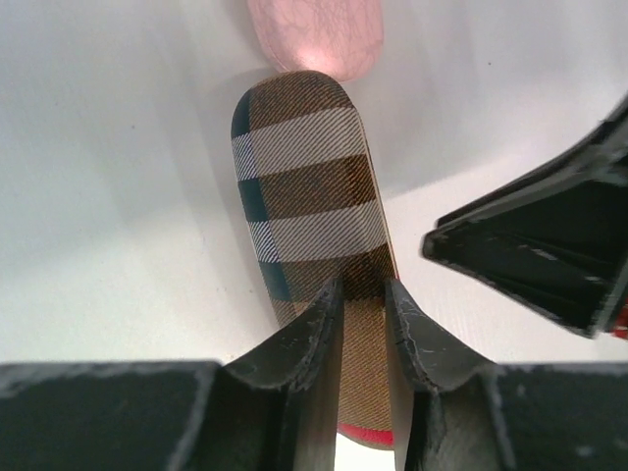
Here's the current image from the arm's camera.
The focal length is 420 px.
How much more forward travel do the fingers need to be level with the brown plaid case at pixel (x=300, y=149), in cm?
3.1
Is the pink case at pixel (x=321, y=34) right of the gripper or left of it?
left
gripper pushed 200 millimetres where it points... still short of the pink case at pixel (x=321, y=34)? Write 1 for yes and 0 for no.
0
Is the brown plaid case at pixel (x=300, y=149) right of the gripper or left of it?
left
